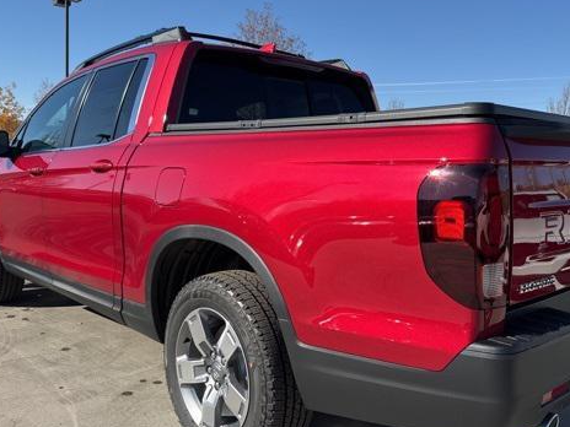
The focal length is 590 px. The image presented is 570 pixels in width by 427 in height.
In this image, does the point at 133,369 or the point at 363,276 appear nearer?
the point at 363,276

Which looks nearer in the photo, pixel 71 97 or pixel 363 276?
pixel 363 276

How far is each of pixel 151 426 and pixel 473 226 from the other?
2.04 metres

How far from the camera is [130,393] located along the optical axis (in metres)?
3.40

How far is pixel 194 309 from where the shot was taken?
271 cm

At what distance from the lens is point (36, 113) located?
4.65 metres

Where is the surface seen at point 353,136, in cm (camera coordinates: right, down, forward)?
(24, -27, 209)

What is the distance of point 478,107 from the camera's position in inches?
71.9

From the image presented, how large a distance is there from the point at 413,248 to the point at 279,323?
71 cm

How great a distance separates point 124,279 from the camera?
3.20 metres

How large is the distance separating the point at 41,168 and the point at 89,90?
615 millimetres

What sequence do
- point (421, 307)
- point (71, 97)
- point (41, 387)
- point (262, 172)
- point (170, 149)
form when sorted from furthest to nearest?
point (71, 97) > point (41, 387) > point (170, 149) > point (262, 172) > point (421, 307)

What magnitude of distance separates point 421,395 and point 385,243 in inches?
20.1

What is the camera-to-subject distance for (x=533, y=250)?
1.97 metres

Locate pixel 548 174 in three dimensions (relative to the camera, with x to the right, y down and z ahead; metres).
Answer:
(0.92, -0.14, 2.02)

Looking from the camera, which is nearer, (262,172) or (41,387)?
(262,172)

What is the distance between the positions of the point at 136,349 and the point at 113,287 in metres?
0.96

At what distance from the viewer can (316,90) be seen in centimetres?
395

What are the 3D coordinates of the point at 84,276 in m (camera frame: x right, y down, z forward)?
(-1.19, 0.37, 3.59)

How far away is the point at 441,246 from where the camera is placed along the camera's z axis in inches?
71.3

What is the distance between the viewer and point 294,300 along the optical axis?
2.24 metres

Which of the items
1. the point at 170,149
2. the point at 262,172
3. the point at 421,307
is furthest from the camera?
the point at 170,149

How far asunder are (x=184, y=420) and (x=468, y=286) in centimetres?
159
